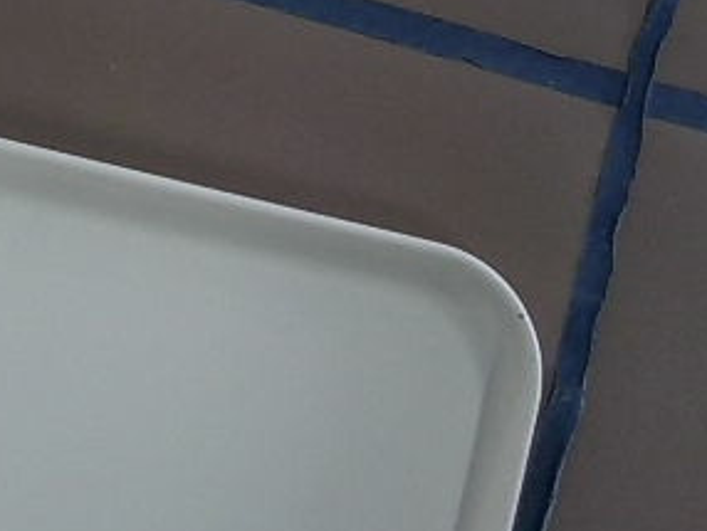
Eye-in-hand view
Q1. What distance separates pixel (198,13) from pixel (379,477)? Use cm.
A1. 12.9

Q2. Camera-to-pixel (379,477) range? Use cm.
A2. 30.4

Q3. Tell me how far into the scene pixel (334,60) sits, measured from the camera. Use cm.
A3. 29.9

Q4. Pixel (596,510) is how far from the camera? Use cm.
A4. 32.0

